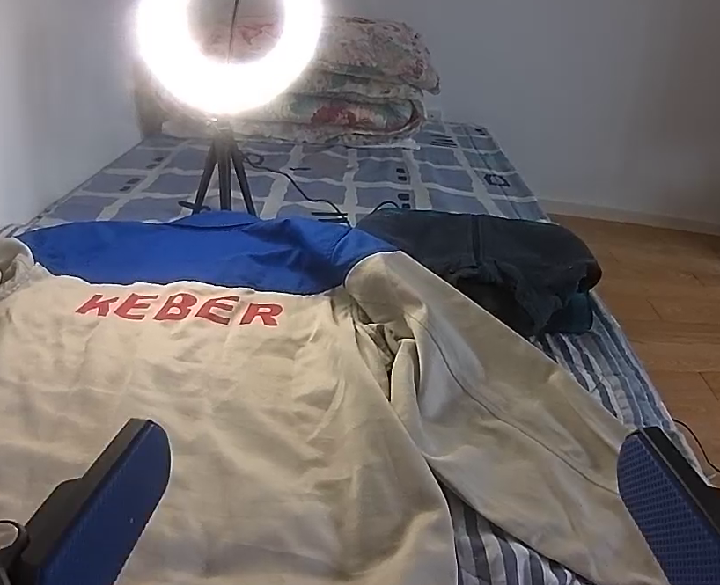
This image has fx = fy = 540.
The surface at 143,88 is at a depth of 137.2 cm.
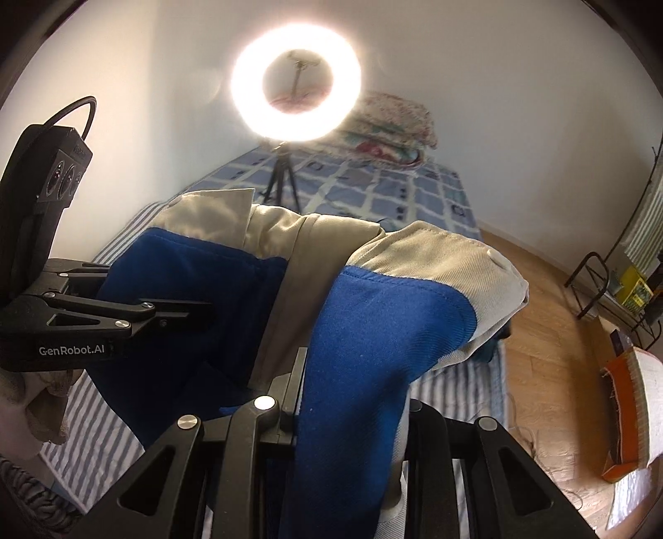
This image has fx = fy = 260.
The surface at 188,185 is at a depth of 68.7 cm.
